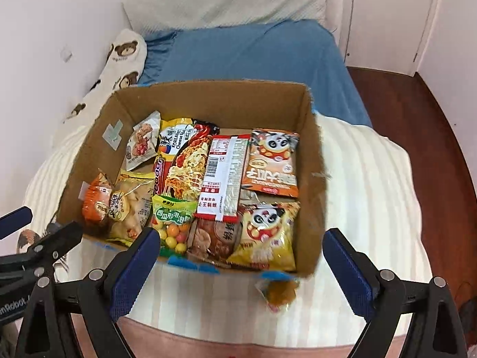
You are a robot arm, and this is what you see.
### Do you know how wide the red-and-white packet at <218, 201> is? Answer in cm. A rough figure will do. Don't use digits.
Five centimetres

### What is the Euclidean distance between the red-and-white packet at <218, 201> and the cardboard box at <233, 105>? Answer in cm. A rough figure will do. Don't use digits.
Sixteen centimetres

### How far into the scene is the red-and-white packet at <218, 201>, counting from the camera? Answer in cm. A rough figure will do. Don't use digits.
Twenty-eight centimetres

